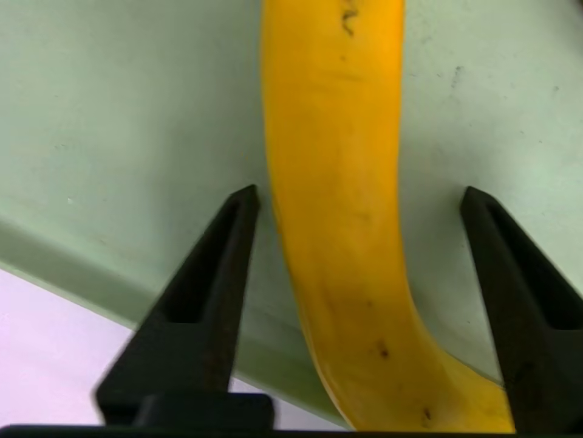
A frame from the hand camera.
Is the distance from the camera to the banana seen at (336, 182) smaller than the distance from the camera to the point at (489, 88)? yes
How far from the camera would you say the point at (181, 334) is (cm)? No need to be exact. Roughly 8 centimetres.
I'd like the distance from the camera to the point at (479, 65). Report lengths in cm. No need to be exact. Around 11 centimetres.
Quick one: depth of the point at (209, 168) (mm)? The camera is 120 millimetres from the point at (209, 168).
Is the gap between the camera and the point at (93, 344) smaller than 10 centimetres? no
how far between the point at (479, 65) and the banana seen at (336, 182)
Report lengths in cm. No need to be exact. Close to 6 centimetres.
